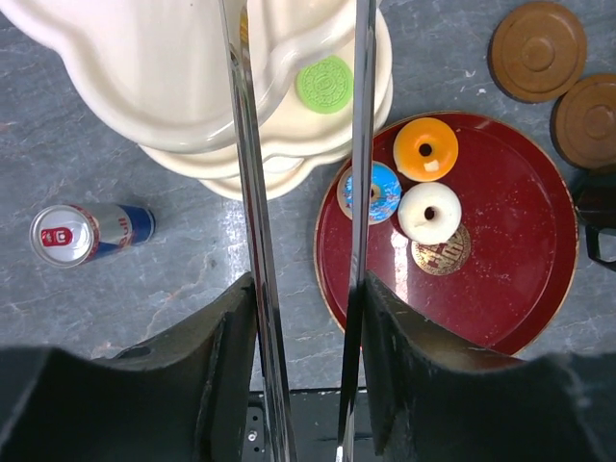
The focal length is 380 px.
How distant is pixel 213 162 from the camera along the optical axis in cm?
29.9

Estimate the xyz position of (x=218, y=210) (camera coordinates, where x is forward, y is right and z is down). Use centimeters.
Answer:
(43.7, -11.1, -2.5)

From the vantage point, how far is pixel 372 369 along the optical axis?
0.357ft

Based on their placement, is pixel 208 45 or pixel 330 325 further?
pixel 330 325

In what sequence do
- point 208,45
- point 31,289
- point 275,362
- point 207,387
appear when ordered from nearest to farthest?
point 207,387 → point 275,362 → point 208,45 → point 31,289

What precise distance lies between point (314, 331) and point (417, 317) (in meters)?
0.370

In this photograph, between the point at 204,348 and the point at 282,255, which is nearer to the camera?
the point at 204,348

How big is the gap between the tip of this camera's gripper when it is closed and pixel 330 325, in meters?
0.319

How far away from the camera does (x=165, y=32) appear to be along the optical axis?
184mm

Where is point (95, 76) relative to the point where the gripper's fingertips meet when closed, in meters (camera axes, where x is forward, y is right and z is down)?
(0.037, -0.107, -0.097)

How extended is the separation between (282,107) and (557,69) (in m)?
0.340

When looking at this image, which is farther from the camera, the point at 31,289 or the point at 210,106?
the point at 31,289

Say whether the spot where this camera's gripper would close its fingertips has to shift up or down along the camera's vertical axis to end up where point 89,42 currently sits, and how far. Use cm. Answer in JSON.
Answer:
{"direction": "up", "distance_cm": 11.4}

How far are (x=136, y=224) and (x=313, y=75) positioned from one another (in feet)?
0.760

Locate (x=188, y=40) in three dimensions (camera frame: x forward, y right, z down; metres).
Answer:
(0.184, -0.062, -0.094)

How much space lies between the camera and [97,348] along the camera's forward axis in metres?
0.448

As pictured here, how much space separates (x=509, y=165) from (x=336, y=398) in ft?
1.139

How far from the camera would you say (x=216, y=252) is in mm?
442

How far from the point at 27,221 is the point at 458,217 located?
19.31 inches

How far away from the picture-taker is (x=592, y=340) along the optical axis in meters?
0.465

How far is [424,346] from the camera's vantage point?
0.078 meters

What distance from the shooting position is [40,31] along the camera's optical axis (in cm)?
18.3

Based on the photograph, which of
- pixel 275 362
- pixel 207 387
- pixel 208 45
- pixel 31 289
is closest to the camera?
pixel 207 387

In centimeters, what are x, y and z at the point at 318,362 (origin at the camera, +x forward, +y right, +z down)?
(45.7, 0.5, 15.8)

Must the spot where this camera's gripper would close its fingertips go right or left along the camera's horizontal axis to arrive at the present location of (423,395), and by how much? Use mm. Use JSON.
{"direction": "right", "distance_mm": 20}

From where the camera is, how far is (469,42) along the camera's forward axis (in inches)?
16.85

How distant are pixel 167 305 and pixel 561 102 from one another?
513 mm
